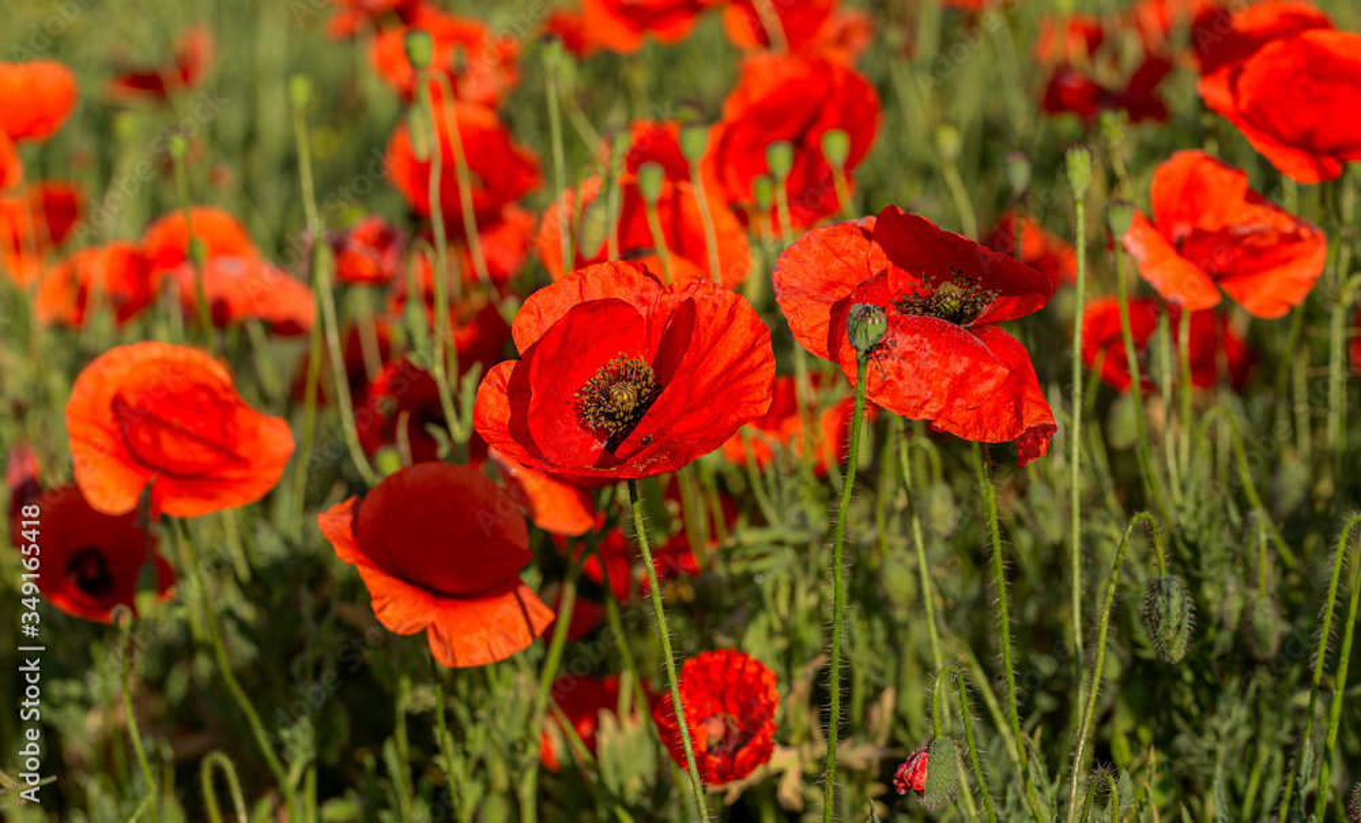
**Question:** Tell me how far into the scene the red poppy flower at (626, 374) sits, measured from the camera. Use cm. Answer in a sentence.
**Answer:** The range from the camera to the red poppy flower at (626, 374) is 46.7 cm.

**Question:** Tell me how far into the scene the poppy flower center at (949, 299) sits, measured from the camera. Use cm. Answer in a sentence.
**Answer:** The range from the camera to the poppy flower center at (949, 299) is 47.4 cm.

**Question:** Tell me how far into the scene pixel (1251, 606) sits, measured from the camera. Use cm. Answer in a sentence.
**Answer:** The range from the camera to pixel (1251, 606) is 53.2 cm.

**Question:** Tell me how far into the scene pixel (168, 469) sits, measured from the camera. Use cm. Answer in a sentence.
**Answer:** The range from the camera to pixel (168, 469) is 54.4 cm.

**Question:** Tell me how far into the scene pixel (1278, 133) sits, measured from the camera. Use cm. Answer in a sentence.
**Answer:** The range from the camera to pixel (1278, 133) is 58.4 cm.

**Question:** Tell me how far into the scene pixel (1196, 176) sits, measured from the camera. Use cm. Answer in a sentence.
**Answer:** The range from the camera to pixel (1196, 176) is 56.0 cm.

